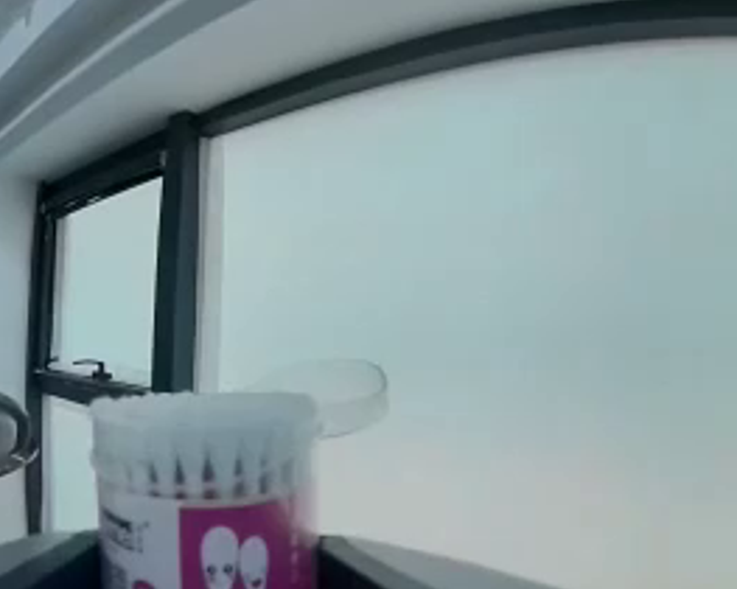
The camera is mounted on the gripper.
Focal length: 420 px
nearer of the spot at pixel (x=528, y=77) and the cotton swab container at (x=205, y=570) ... The cotton swab container at (x=205, y=570)
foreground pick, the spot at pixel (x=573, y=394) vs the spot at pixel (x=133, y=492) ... The spot at pixel (x=133, y=492)
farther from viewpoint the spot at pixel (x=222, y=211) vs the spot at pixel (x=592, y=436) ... The spot at pixel (x=222, y=211)
